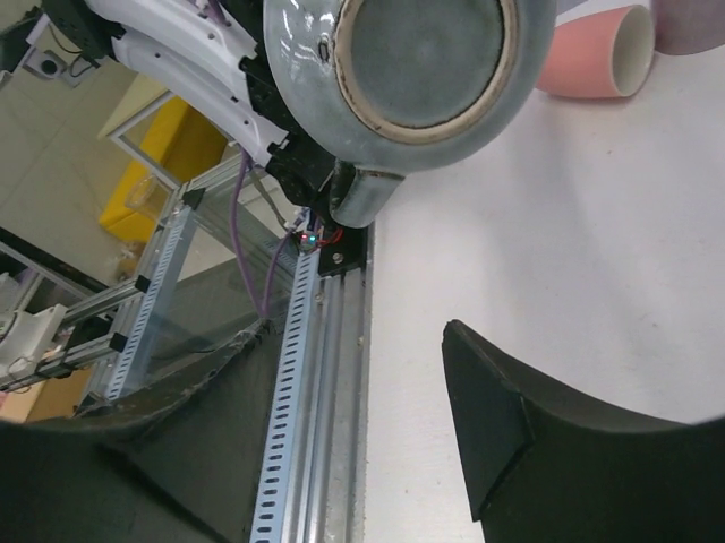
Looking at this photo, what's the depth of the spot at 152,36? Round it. Approx. 41 cm
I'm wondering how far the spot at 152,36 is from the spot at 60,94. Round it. Approx. 277 cm
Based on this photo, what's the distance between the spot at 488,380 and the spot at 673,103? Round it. Approx. 47 cm
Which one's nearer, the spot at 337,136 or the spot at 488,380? The spot at 488,380
